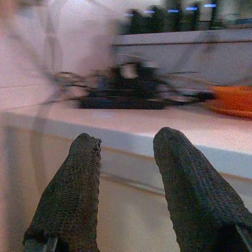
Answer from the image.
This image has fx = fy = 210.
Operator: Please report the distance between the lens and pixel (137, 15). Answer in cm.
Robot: 85.8 cm
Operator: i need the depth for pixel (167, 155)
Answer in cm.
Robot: 8.7 cm
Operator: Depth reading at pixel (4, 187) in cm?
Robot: 50.7 cm
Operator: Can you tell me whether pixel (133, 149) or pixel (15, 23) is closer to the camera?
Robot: pixel (133, 149)
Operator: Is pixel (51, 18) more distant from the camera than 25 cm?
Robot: yes
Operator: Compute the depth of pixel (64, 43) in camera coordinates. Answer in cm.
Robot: 62.3 cm
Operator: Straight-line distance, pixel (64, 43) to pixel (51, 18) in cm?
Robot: 7.9 cm
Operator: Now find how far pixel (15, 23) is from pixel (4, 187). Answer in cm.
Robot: 39.4 cm
